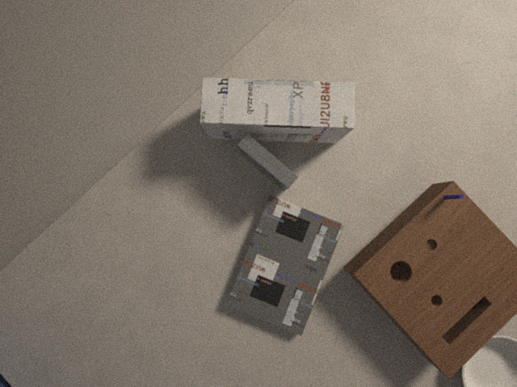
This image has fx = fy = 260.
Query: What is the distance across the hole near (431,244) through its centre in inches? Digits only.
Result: 0.6
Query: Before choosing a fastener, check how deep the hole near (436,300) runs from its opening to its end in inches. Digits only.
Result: 0.4
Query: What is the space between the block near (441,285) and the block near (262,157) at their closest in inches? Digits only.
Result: 5.7
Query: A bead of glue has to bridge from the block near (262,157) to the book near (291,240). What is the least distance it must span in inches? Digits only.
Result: 0.5
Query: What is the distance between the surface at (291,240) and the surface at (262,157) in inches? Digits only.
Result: 5.1
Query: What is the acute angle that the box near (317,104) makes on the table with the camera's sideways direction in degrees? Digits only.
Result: 2
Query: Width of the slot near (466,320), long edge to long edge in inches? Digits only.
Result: 0.6
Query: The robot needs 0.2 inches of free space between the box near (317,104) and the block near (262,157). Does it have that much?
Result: yes
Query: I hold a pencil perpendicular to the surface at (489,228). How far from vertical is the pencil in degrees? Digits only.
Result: 0
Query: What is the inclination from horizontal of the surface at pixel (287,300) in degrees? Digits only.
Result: 0
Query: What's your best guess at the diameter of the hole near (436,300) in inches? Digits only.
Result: 0.6
